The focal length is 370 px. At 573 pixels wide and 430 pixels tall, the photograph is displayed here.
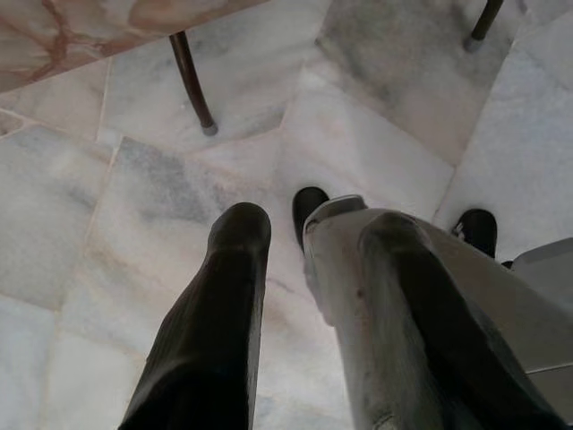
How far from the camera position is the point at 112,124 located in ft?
2.043

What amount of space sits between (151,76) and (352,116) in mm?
349

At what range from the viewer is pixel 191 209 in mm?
630

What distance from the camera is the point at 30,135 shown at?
0.628 m

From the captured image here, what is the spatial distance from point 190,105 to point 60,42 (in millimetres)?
287

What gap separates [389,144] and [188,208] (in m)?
0.365

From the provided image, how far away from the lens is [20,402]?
2.170ft

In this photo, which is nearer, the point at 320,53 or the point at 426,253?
the point at 426,253

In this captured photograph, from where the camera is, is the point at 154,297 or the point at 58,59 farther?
the point at 154,297

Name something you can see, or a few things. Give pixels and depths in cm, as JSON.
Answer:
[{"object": "pale marble floor", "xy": [108, 232], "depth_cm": 63.6}, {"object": "dark board leg", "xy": [192, 85], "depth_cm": 50.2}]

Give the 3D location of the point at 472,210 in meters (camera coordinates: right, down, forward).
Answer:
(0.321, -0.010, 0.625)

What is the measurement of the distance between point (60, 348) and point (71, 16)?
0.577 meters

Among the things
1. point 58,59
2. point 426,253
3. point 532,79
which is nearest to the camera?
point 426,253

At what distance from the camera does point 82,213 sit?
0.635m

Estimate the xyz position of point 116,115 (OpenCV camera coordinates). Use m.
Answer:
(-0.292, -0.173, 0.621)

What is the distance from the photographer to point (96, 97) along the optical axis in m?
0.620

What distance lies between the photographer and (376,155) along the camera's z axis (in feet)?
2.053

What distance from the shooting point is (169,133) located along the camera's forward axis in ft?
2.041
